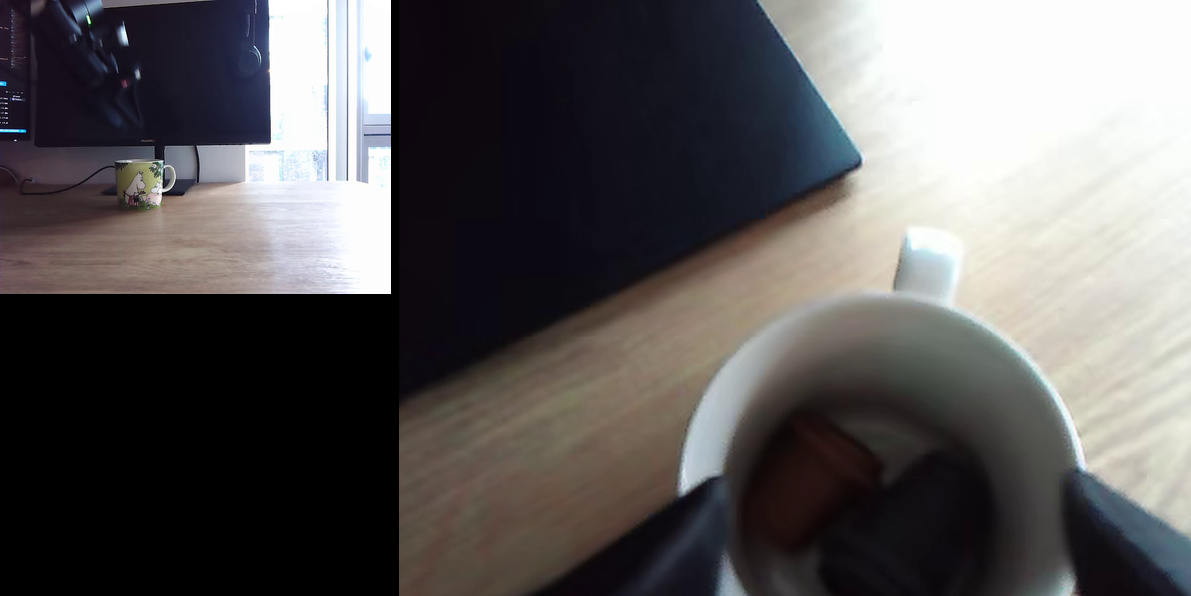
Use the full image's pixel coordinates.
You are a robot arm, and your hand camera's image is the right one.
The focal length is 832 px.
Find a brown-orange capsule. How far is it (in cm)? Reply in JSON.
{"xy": [805, 472], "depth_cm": 21.7}
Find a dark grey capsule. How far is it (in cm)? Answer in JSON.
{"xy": [906, 541], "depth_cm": 20.6}
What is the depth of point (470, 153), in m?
0.267
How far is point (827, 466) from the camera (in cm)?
21.6
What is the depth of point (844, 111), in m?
0.289
